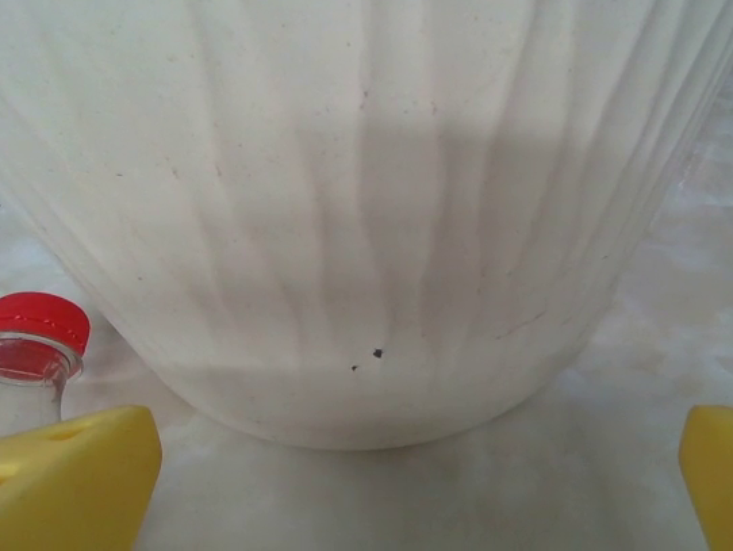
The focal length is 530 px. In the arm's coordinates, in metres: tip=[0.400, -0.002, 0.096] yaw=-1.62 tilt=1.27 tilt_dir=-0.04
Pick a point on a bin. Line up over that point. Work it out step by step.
Bin: at (392, 145)
Where the gripper would land: below the picture
Offset right in the picture ≈ -0.003 m
Offset up in the picture ≈ 0.022 m
Picture right, in the arm's axes = (cos(yaw), sin(yaw)) = (cos(-1.62), sin(-1.62)) = (-0.049, -0.999)
Picture up, in the arm's axes = (-sin(yaw), cos(yaw)) = (0.999, -0.049)
Move = offset right × picture right + offset up × picture up = -0.003 × (-0.049, -0.999) + 0.022 × (0.999, -0.049) = (0.022, 0.002) m
New position = tip + move = (0.400, -0.002) + (0.022, 0.002) = (0.422, 0.000) m
Distance to move = √(0.022² + 0.002²) = 0.022 m
Lined up before moving (within 0.02 m)? 0.022 ≥ 0.02, so no
